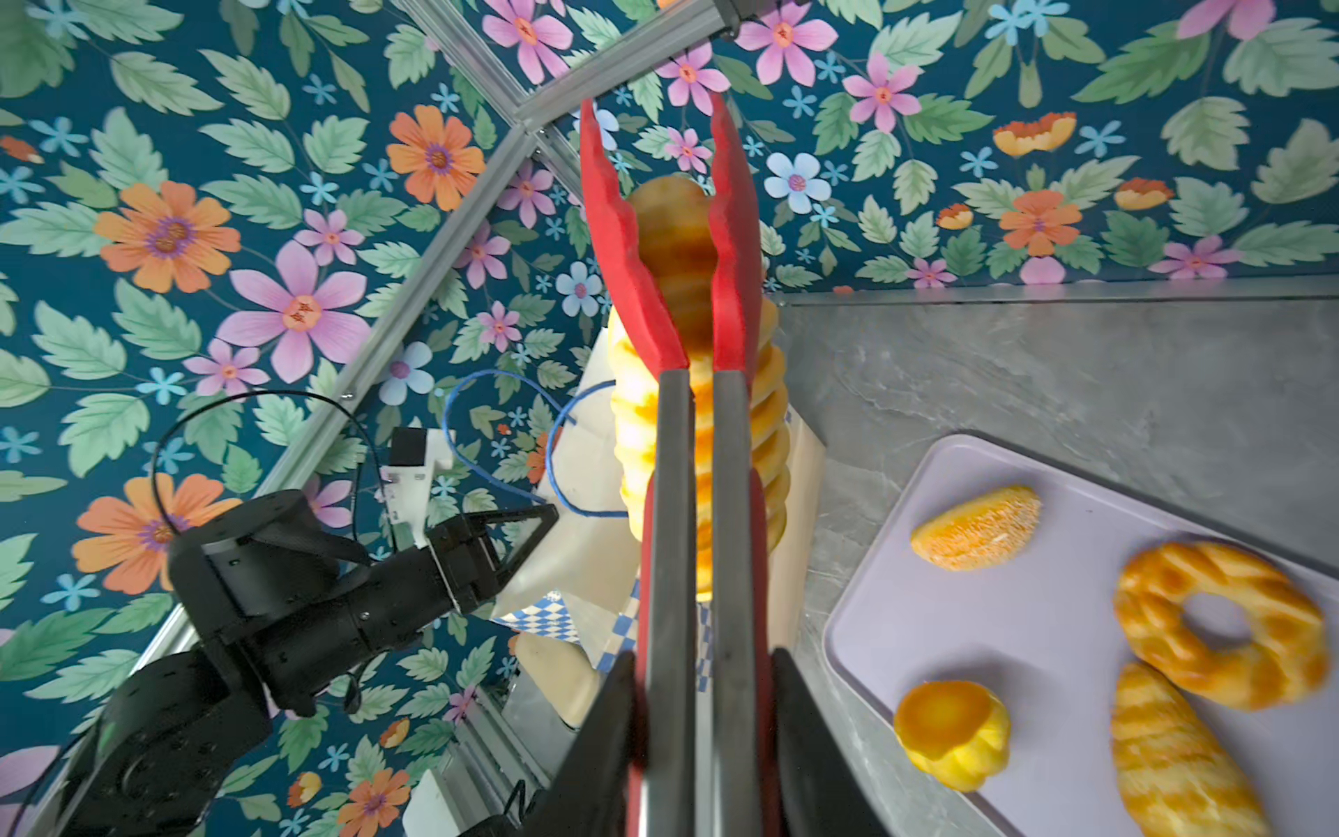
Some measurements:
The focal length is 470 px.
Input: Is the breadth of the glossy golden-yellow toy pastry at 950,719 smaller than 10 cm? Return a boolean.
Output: True
